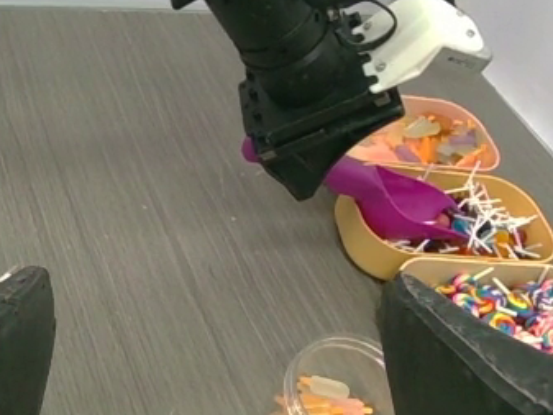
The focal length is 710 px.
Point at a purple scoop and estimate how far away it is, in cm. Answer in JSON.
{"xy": [399, 202], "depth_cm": 55.7}
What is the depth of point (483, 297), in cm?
55.8
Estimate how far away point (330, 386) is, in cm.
48.1
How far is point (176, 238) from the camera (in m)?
0.547
